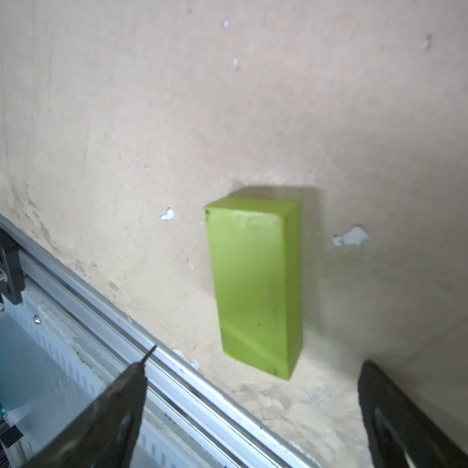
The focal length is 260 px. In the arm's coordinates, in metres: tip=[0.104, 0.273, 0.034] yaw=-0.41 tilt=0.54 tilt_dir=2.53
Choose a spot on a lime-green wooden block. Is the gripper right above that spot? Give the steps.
Lime-green wooden block: pixel (253, 226)
Spot straight below the gripper: (260, 366)
Offset right in the image ~ -0.002 m
Offset up in the image ~ 0.053 m
Image right, in the arm's axes = (cos(yaw), sin(yaw)) = (cos(-0.41), sin(-0.41)) = (0.917, -0.399)
Image up, in the arm's axes = (-sin(yaw), cos(yaw)) = (0.399, 0.917)
Move = offset right * image right + offset up * image up = -0.002 * (0.917, -0.399) + 0.053 * (0.399, 0.917) = (0.019, 0.049) m
New position = tip + move = (0.104, 0.273) + (0.019, 0.049) = (0.123, 0.322) m
Distance to move = sqrt(0.019**2 + 0.049**2) = 0.053 m
Lined up (within 0.02 m)? 0.053 >= 0.02, so no
